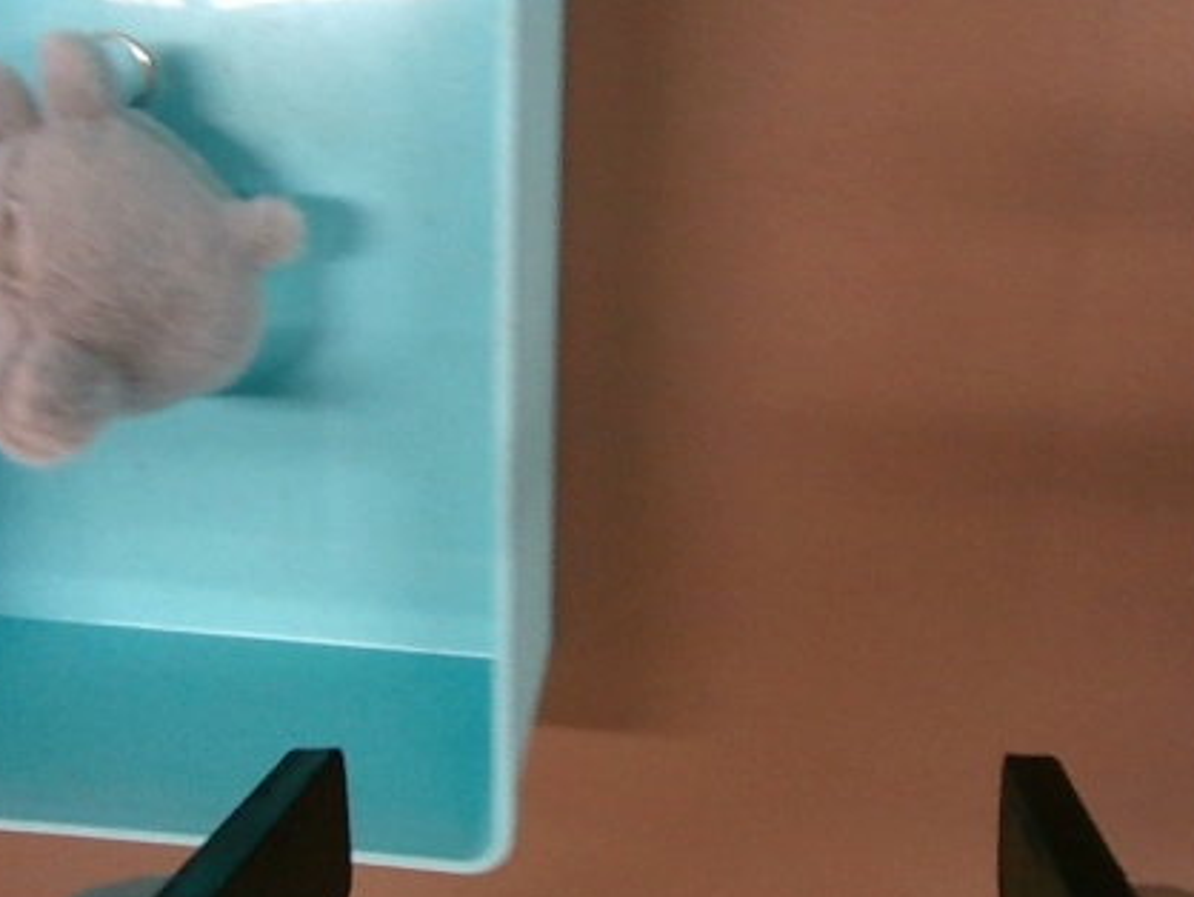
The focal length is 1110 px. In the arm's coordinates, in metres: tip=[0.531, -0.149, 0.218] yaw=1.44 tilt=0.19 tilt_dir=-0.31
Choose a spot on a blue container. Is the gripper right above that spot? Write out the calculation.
Blue container: pixel (512, 215)
Where the gripper would land: (734, 400)
Error right in the picture ≈ -0.048 m
Error up in the picture ≈ 0.075 m
Picture right, in the arm's axes = (cos(yaw), sin(yaw)) = (cos(1.44), sin(1.44)) = (0.130, 0.991)
Picture up, in the arm's axes = (-sin(yaw), cos(yaw)) = (-0.991, 0.130)
Move = error right × picture right + error up × picture up = -0.048 × (0.130, 0.991) + 0.075 × (-0.991, 0.130) = (-0.081, -0.038) m
Target = tip + move = (0.531, -0.149) + (-0.081, -0.038) = (0.450, -0.187) m
Length of the move = √((-0.081)² + (-0.038)²) = 0.089 m
Lined up (within 0.02 m)? 0.089 ≥ 0.02, so no
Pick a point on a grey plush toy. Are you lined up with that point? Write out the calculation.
Grey plush toy: pixel (92, 287)
Where the gripper would land: (734, 400)
Error right in the picture ≈ -0.182 m
Error up in the picture ≈ 0.053 m
Picture right, in the arm's axes = (cos(yaw), sin(yaw)) = (cos(1.44), sin(1.44)) = (0.130, 0.991)
Picture up, in the arm's axes = (-sin(yaw), cos(yaw)) = (-0.991, 0.130)
Move = error right × picture right + error up × picture up = -0.182 × (0.130, 0.991) + 0.053 × (-0.991, 0.130) = (-0.076, -0.173) m
Target = tip + move = (0.531, -0.149) + (-0.076, -0.173) = (0.455, -0.322) m
Length of the move = √((-0.076)² + (-0.173)²) = 0.189 m
Lined up (within 0.02 m)? 0.189 ≥ 0.02, so no
